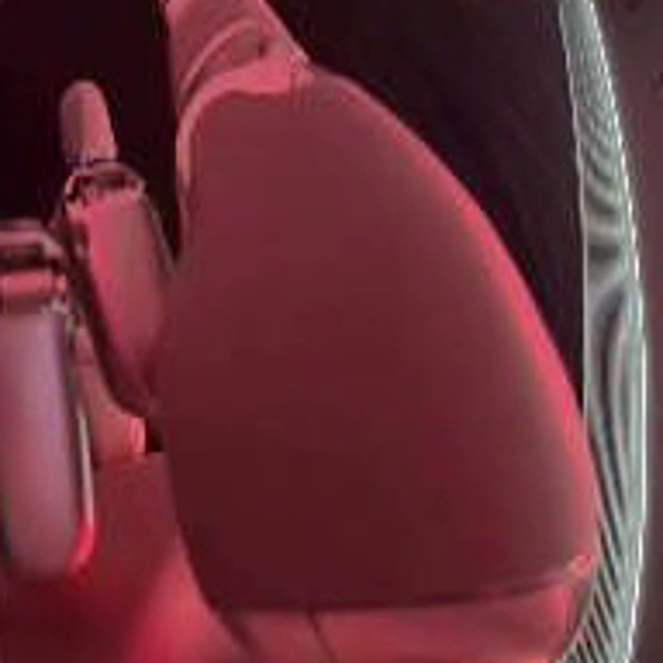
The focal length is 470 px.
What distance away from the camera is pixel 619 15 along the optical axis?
6.804ft

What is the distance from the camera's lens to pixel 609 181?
179.4 cm

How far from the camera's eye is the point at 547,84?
74.22 inches

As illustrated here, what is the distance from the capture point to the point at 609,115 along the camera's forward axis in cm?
191.5

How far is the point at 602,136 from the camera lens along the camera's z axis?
6.211 ft

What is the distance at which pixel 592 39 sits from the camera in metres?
2.187

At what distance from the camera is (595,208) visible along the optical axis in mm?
1763
